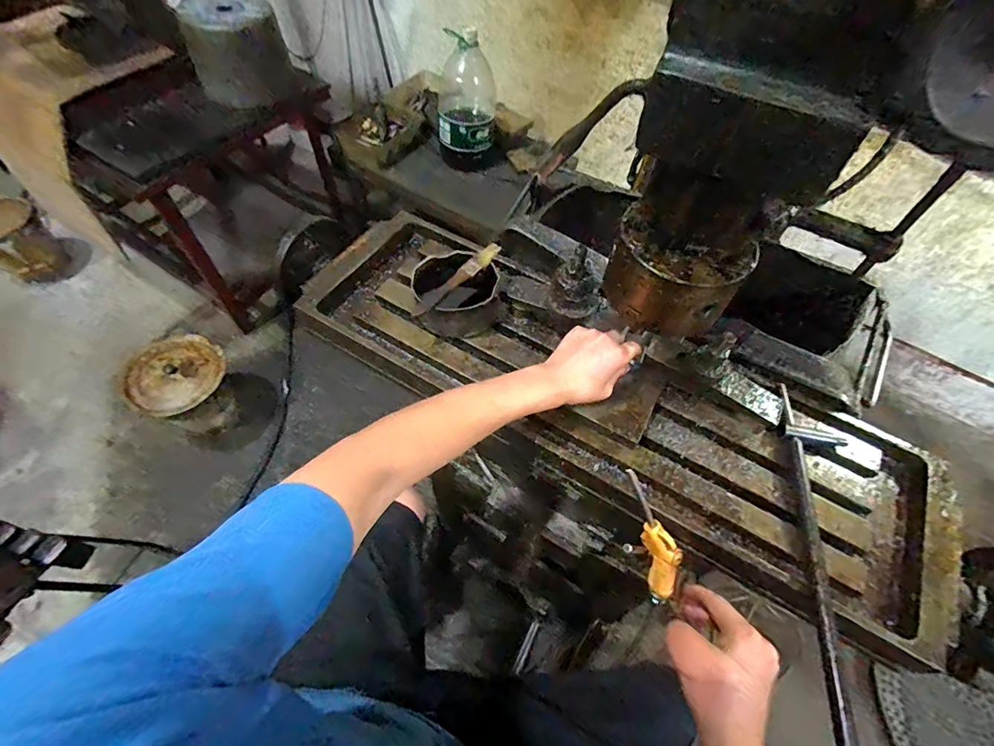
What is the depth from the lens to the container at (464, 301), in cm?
58.2
